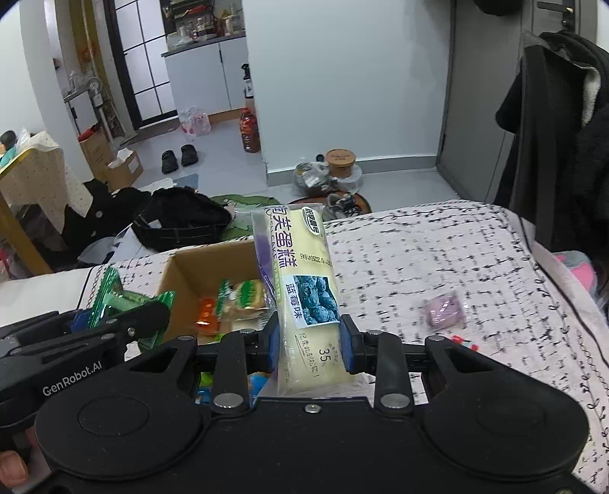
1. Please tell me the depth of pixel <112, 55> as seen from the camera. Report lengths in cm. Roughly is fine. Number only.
184
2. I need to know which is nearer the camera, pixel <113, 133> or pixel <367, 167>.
pixel <367, 167>
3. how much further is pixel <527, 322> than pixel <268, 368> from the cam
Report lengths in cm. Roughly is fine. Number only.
19
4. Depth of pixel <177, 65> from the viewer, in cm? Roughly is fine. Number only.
180
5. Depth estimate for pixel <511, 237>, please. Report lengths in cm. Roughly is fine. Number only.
37
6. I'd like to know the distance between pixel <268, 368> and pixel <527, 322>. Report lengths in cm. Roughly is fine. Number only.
35
